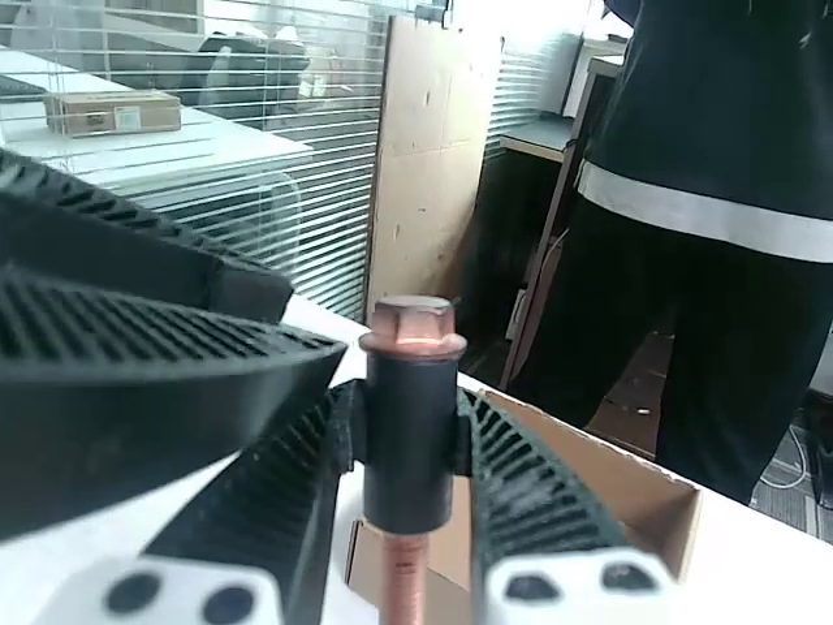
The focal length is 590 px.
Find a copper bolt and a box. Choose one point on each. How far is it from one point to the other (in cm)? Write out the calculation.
Copper bolt: at (406, 552), depth ≈ 13.2 cm
Box: at (102, 111), depth ≈ 71.6 cm
Offset in the image plane ≈ 49.3 cm
Depth offset = 71.6 − 13.2 = 58.4 cm
Distance = √(offset in the image plane² + depth offset²) = √(49.3² + 58.4²) = 76.4 cm
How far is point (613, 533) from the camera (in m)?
0.085
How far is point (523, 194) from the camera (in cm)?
171.7
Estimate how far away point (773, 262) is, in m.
0.721
